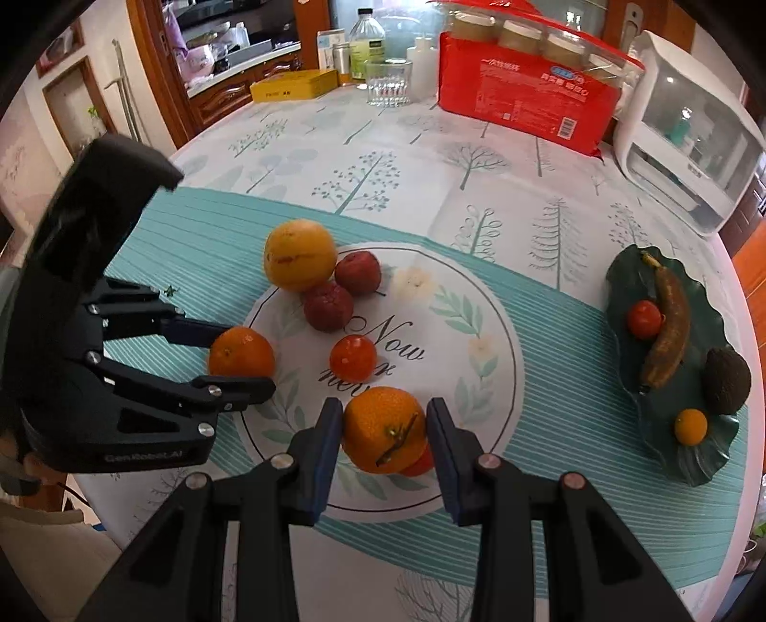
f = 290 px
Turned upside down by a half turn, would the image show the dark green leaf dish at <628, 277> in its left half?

Yes.

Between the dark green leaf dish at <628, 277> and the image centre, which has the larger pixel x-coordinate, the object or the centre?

The object.

